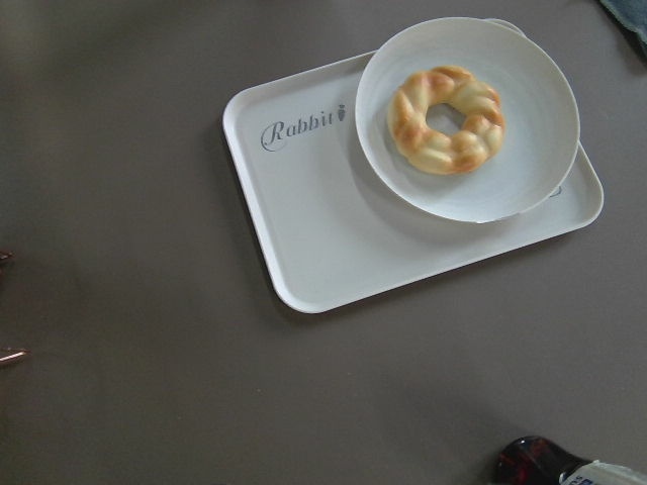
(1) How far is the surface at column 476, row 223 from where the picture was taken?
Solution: Around 16.7in
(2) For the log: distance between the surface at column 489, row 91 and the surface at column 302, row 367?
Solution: Around 11.6in
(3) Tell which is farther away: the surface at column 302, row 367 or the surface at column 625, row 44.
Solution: The surface at column 625, row 44
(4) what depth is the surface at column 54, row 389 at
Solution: Around 15.8in
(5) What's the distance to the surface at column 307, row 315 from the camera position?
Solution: Around 16.2in
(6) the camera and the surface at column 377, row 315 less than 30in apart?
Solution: Yes
